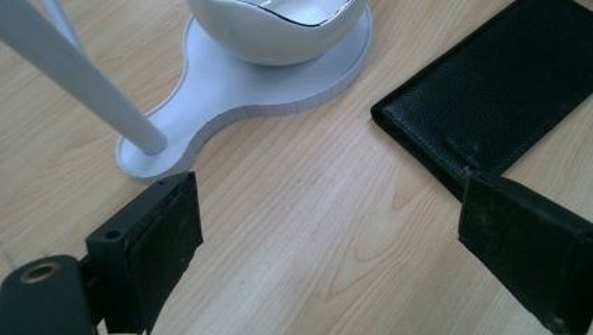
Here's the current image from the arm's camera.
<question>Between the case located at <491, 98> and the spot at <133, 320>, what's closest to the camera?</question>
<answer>spot at <133, 320></answer>
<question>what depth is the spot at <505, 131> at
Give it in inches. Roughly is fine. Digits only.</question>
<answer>8</answer>
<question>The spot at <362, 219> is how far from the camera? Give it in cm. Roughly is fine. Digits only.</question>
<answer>21</answer>
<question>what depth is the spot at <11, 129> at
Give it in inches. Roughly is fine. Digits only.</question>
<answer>10</answer>
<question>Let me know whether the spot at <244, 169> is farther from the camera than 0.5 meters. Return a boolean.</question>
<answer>False</answer>
